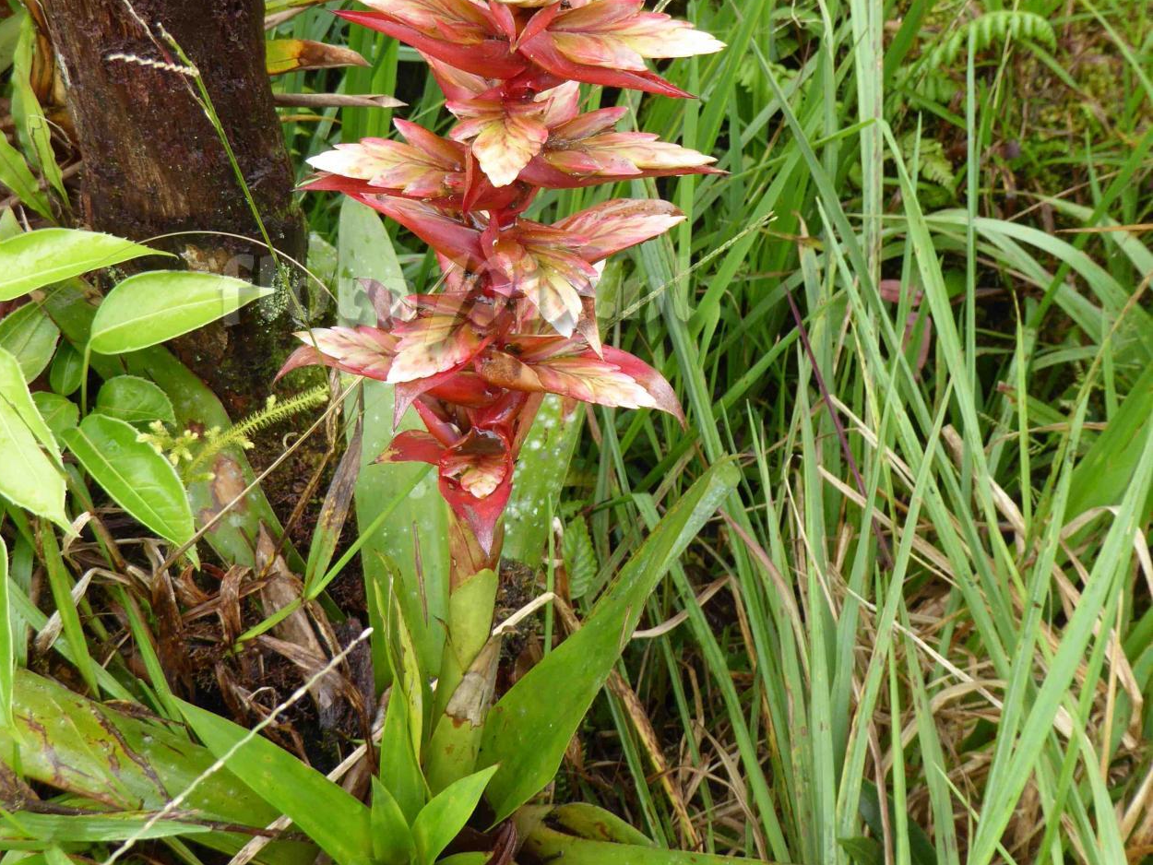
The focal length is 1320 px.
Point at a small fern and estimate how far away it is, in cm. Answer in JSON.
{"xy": [989, 38], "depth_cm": 95.4}
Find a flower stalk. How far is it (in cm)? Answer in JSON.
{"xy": [513, 124], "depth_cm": 52.0}
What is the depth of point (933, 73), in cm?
100.7
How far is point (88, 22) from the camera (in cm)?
70.9
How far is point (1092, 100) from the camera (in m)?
1.019
